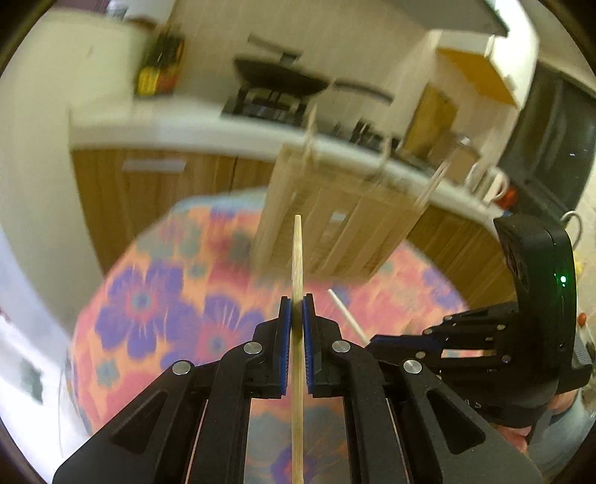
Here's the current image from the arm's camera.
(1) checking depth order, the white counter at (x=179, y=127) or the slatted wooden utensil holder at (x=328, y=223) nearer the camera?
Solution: The slatted wooden utensil holder.
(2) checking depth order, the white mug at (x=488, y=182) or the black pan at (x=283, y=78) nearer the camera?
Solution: The black pan.
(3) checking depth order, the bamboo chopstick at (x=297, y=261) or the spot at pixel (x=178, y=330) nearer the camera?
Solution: The bamboo chopstick at (x=297, y=261).
